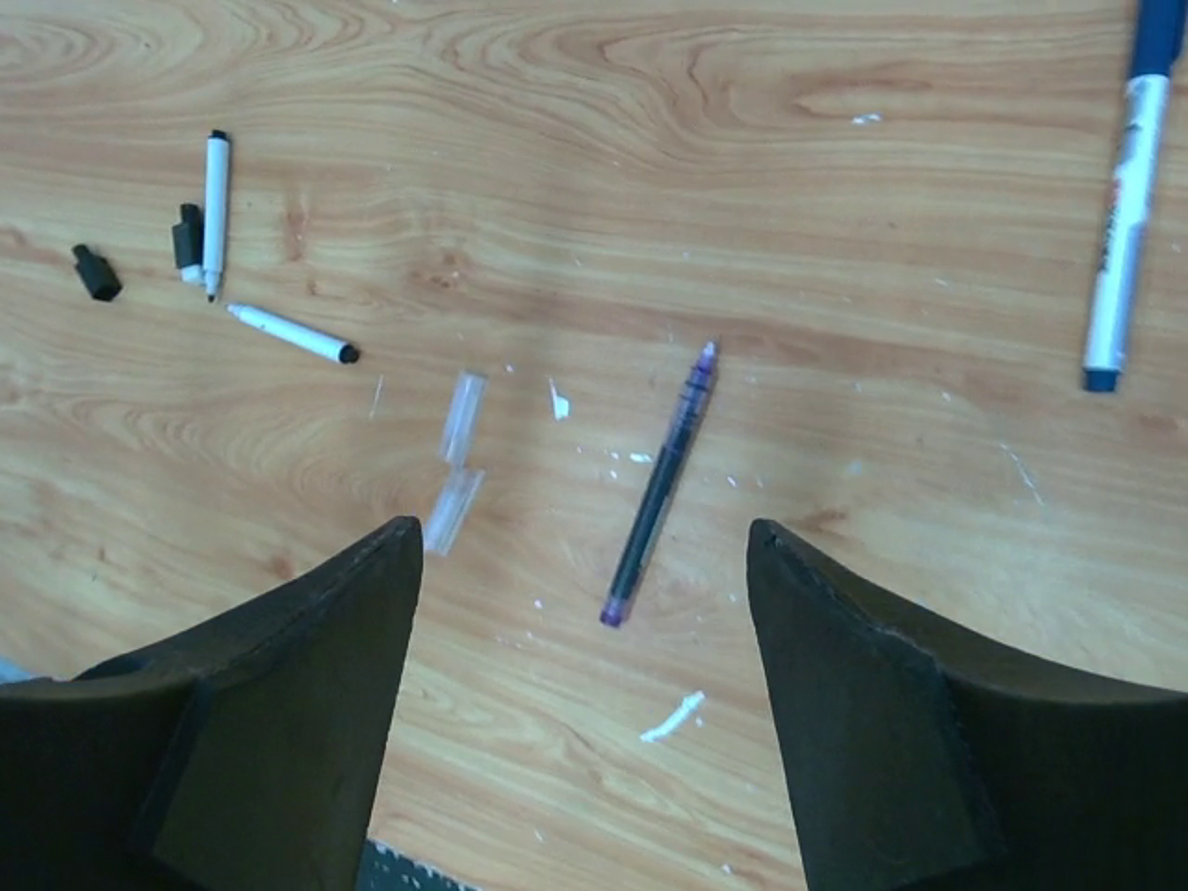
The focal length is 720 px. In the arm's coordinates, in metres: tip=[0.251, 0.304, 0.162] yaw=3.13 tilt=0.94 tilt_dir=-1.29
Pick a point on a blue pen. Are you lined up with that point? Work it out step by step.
Blue pen: pixel (1144, 121)
Where the gripper would land if lowered vertically: (705, 496)
Error right in the picture ≈ 0.143 m
Error up in the picture ≈ 0.122 m
Picture right, in the arm's axes = (cos(yaw), sin(yaw)) = (cos(3.13), sin(3.13)) = (-1.000, 0.012)
Picture up, in the arm's axes = (-sin(yaw), cos(yaw)) = (-0.012, -1.000)
Move = error right × picture right + error up × picture up = 0.143 × (-1.000, 0.012) + 0.122 × (-0.012, -1.000) = (-0.144, -0.120) m
Target = tip + move = (0.251, 0.304) + (-0.144, -0.120) = (0.107, 0.184) m
Distance to move = √((-0.144)² + (-0.120)²) = 0.187 m
Lined up (within 0.02 m)? 0.187 ≥ 0.02, so no
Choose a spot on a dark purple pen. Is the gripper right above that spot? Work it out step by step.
Dark purple pen: pixel (695, 398)
Where the gripper would land if lowered vertically: (705, 496)
Error right in the picture ≈ -0.002 m
Error up in the picture ≈ 0.038 m
Picture right, in the arm's axes = (cos(yaw), sin(yaw)) = (cos(3.13), sin(3.13)) = (-1.000, 0.012)
Picture up, in the arm's axes = (-sin(yaw), cos(yaw)) = (-0.012, -1.000)
Move = error right × picture right + error up × picture up = -0.002 × (-1.000, 0.012) + 0.038 × (-0.012, -1.000) = (0.002, -0.038) m
Target = tip + move = (0.251, 0.304) + (0.002, -0.038) = (0.253, 0.266) m
Distance to move = √(0.002² + (-0.038)²) = 0.038 m
Lined up (within 0.02 m)? 0.038 ≥ 0.02, so no
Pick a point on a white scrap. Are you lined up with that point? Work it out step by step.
White scrap: pixel (691, 704)
Where the gripper would land if lowered vertically: (705, 496)
Error right in the picture ≈ -0.005 m
Error up in the picture ≈ -0.085 m
Picture right, in the arm's axes = (cos(yaw), sin(yaw)) = (cos(3.13), sin(3.13)) = (-1.000, 0.012)
Picture up, in the arm's axes = (-sin(yaw), cos(yaw)) = (-0.012, -1.000)
Move = error right × picture right + error up × picture up = -0.005 × (-1.000, 0.012) + (-0.085) × (-0.012, -1.000) = (0.006, 0.085) m
Target = tip + move = (0.251, 0.304) + (0.006, 0.085) = (0.257, 0.389) m
Distance to move = √(0.006² + 0.085²) = 0.085 m
Lined up (within 0.02 m)? 0.085 ≥ 0.02, so no
